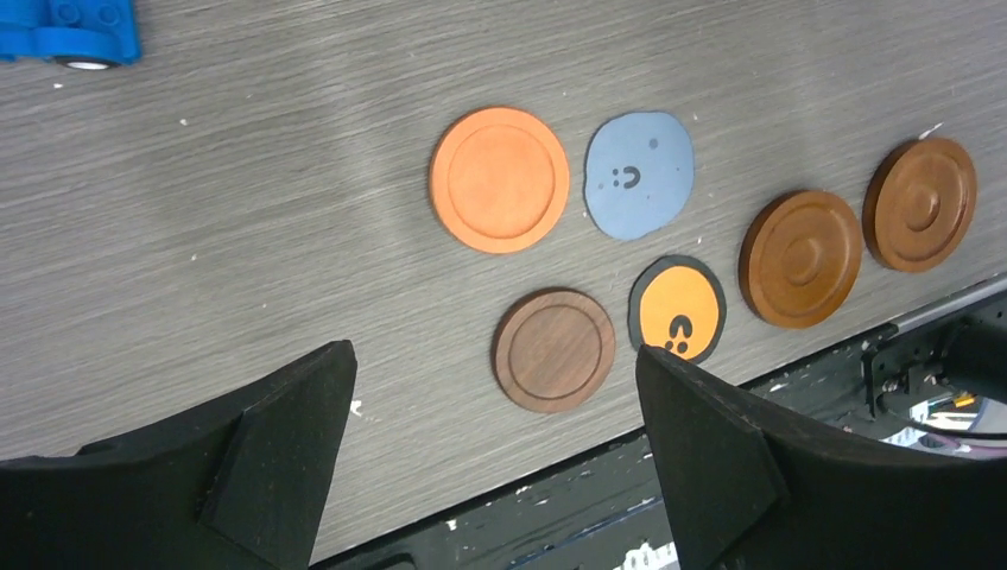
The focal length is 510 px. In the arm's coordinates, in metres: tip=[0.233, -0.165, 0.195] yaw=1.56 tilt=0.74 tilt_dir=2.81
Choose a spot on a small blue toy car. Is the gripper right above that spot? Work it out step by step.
Small blue toy car: pixel (75, 32)
Spot straight below the gripper: (415, 265)
Offset right in the picture ≈ -0.152 m
Offset up in the picture ≈ 0.115 m
Picture right, in the arm's axes = (cos(yaw), sin(yaw)) = (cos(1.56), sin(1.56)) = (0.011, 1.000)
Picture up, in the arm's axes = (-sin(yaw), cos(yaw)) = (-1.000, 0.011)
Move = offset right × picture right + offset up × picture up = -0.152 × (0.011, 1.000) + 0.115 × (-1.000, 0.011) = (-0.117, -0.151) m
New position = tip + move = (0.233, -0.165) + (-0.117, -0.151) = (0.116, -0.316) m
Distance to move = √((-0.117)² + (-0.151)²) = 0.191 m
Lined up (within 0.02 m)? 0.191 ≥ 0.02, so no
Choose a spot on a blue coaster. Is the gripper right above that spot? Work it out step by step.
Blue coaster: pixel (641, 165)
Spot straight below the gripper: (415, 265)
Offset right in the picture ≈ 0.153 m
Offset up in the picture ≈ 0.064 m
Picture right, in the arm's axes = (cos(yaw), sin(yaw)) = (cos(1.56), sin(1.56)) = (0.011, 1.000)
Picture up, in the arm's axes = (-sin(yaw), cos(yaw)) = (-1.000, 0.011)
Move = offset right × picture right + offset up × picture up = 0.153 × (0.011, 1.000) + 0.064 × (-1.000, 0.011) = (-0.062, 0.154) m
New position = tip + move = (0.233, -0.165) + (-0.062, 0.154) = (0.171, -0.011) m
Distance to move = √((-0.062)² + 0.154²) = 0.166 m
Lined up (within 0.02 m)? 0.166 ≥ 0.02, so no
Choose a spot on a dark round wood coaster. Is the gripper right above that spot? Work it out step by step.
Dark round wood coaster: pixel (553, 344)
Spot straight below the gripper: (415, 265)
Offset right in the picture ≈ 0.093 m
Offset up in the picture ≈ -0.058 m
Picture right, in the arm's axes = (cos(yaw), sin(yaw)) = (cos(1.56), sin(1.56)) = (0.011, 1.000)
Picture up, in the arm's axes = (-sin(yaw), cos(yaw)) = (-1.000, 0.011)
Move = offset right × picture right + offset up × picture up = 0.093 × (0.011, 1.000) + (-0.058) × (-1.000, 0.011) = (0.059, 0.092) m
New position = tip + move = (0.233, -0.165) + (0.059, 0.092) = (0.292, -0.073) m
Distance to move = √(0.059² + 0.092²) = 0.109 m
Lined up (within 0.02 m)? 0.109 ≥ 0.02, so no
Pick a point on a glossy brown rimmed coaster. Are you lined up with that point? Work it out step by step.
Glossy brown rimmed coaster: pixel (802, 248)
Spot straight below the gripper: (415, 265)
Offset right in the picture ≈ 0.297 m
Offset up in the picture ≈ 0.004 m
Picture right, in the arm's axes = (cos(yaw), sin(yaw)) = (cos(1.56), sin(1.56)) = (0.011, 1.000)
Picture up, in the arm's axes = (-sin(yaw), cos(yaw)) = (-1.000, 0.011)
Move = offset right × picture right + offset up × picture up = 0.297 × (0.011, 1.000) + 0.004 × (-1.000, 0.011) = (-0.001, 0.297) m
New position = tip + move = (0.233, -0.165) + (-0.001, 0.297) = (0.232, 0.132) m
Distance to move = √((-0.001)² + 0.297²) = 0.297 m
Lined up (within 0.02 m)? 0.297 ≥ 0.02, so no
